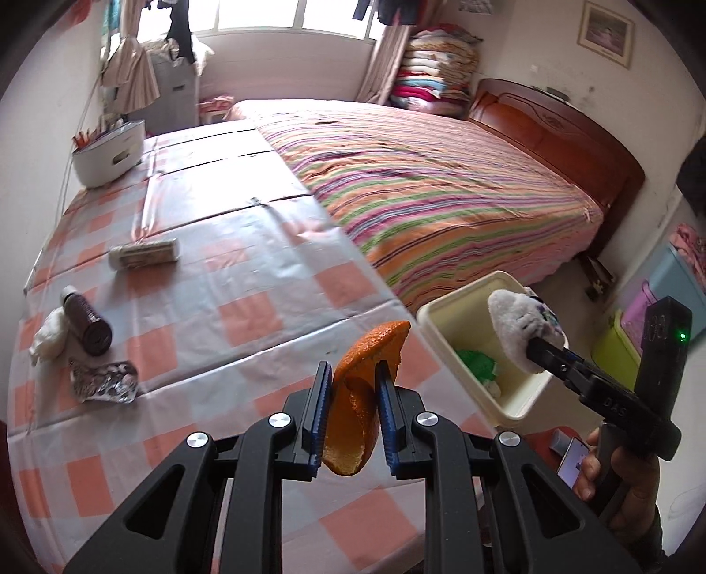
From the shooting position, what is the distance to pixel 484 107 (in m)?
1.774

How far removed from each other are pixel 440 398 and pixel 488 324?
247mm

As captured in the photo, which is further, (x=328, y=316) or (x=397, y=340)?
(x=328, y=316)

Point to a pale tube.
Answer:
[144,254]

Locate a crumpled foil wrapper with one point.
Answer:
(105, 382)

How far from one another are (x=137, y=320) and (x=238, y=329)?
0.404 ft

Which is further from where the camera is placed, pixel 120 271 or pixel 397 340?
pixel 120 271

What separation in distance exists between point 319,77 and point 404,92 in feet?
2.838

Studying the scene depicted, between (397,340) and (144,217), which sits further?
(144,217)

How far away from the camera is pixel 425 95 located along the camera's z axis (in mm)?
1924

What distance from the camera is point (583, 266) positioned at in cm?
149.0

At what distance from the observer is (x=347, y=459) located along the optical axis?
96 millimetres

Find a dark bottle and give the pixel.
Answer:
(86,326)

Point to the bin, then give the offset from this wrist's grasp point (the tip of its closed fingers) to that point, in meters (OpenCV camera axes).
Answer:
(446,309), offset (0.115, -0.023, 0.191)

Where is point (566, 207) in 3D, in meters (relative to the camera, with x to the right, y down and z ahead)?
(0.956, -0.415, 0.884)

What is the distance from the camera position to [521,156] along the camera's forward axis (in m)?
1.440

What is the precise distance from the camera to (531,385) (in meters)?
0.298

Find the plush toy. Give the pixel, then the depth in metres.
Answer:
[519, 329], 0.187 metres

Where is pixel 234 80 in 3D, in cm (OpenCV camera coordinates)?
(-106.7, -197.2, 166.3)

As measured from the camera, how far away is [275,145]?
1.977 feet

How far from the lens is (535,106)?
140.5cm

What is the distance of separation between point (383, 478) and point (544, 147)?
2346 mm

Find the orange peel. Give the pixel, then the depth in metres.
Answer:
[362,397], 0.103 metres
